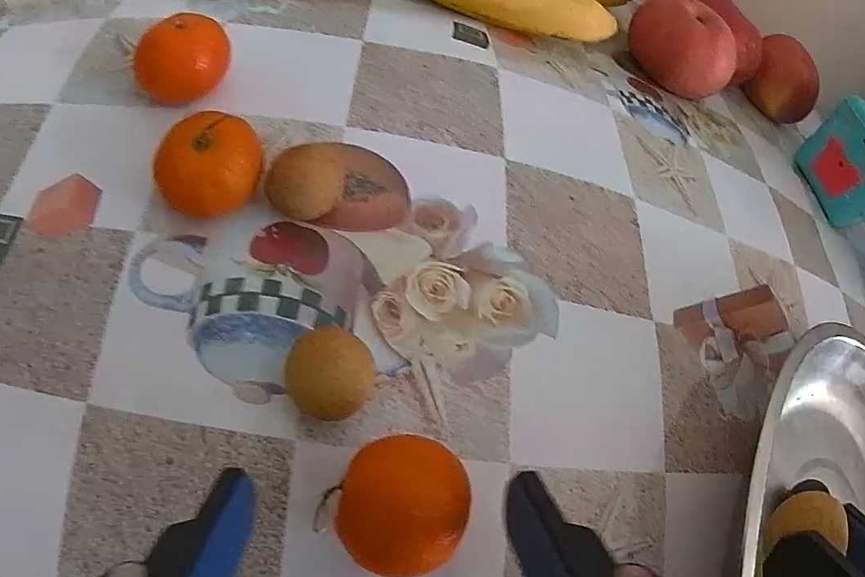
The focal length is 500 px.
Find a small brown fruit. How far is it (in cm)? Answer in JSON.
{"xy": [327, 364], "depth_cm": 13.0}
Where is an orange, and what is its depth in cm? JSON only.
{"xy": [404, 504], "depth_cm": 10.9}
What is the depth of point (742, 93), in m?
0.296
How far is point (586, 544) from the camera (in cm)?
8.1
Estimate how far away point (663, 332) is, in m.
0.179
